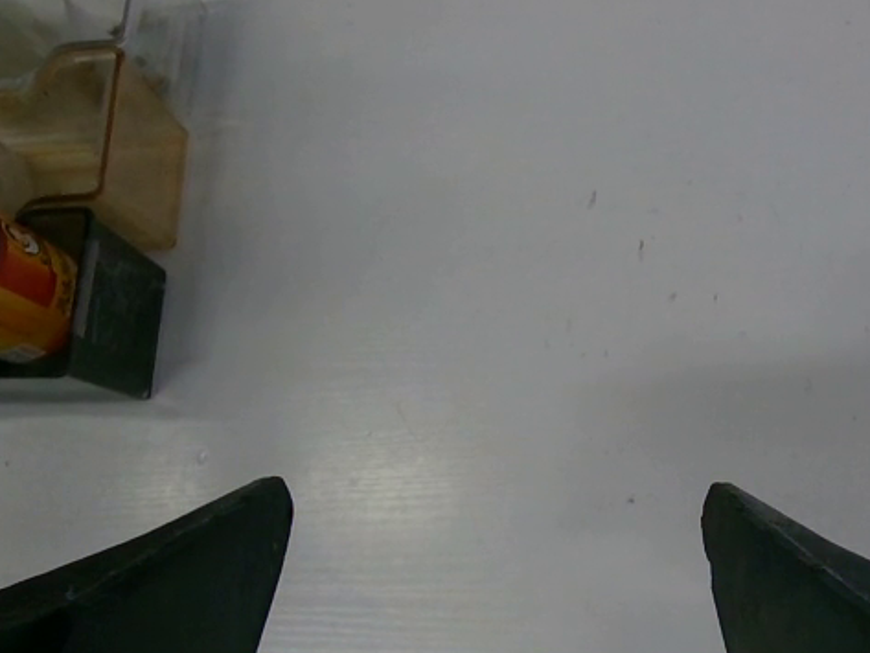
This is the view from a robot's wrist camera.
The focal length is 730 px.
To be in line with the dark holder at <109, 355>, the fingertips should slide 18.8 cm left.
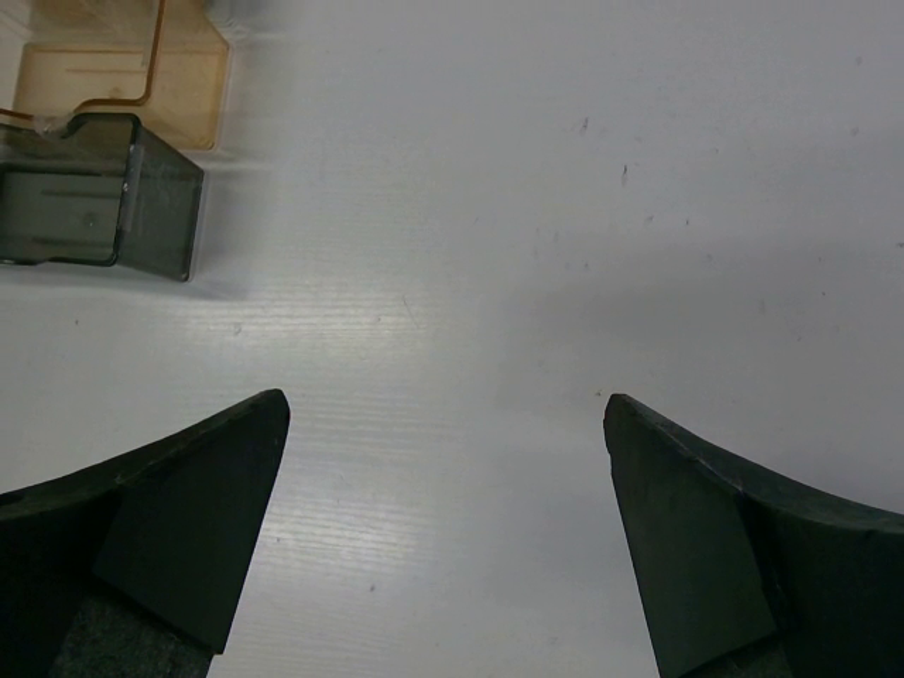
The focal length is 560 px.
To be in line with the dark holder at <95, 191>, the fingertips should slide 22.8 cm left.
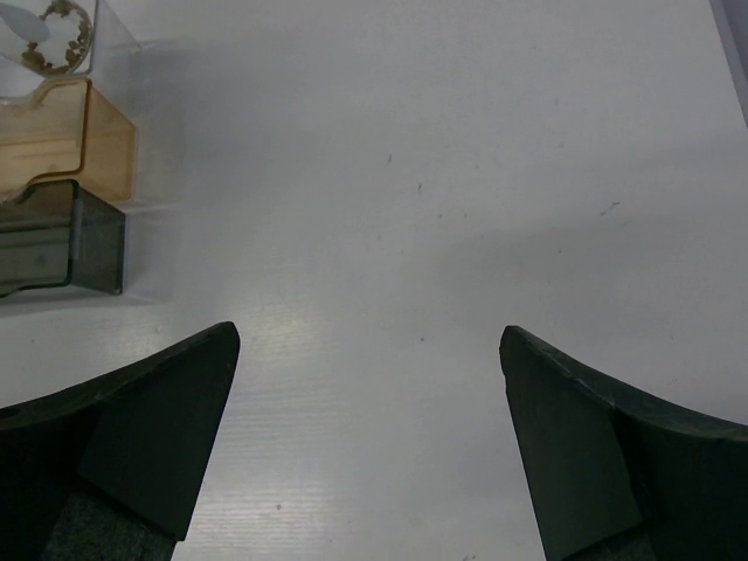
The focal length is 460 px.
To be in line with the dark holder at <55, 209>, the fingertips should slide 25.3 cm left.
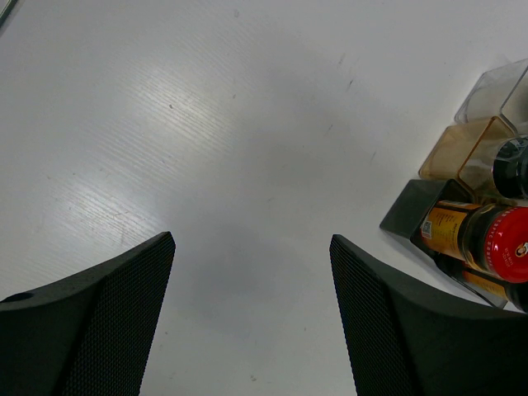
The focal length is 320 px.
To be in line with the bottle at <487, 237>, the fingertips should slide 19.5 cm right.
